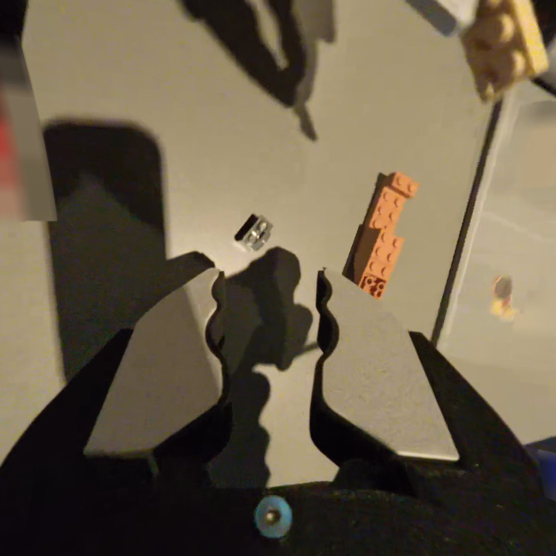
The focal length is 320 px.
By what amount is pixel (81,12) deeper than pixel (137,411)? Tell me briefly. Something like 7.0 centimeters.
Tell me if pixel (429,255) is farther away than pixel (108,289). True or false? true
Depth reading at pixel (202,323)? Tell me briefly. It's about 9.4 centimeters away.
How far is pixel (483,55) from me, looking through this camera? Tell me briefly. Maybe 8.2 centimeters.
Using depth, how far is pixel (108,289) from pixel (202,323)? Tell me briefly. Just about 7.5 centimeters.
Work out how far pixel (331,152) is from the camera's viewpoint. Tell me briefly. It's about 17.8 centimeters away.
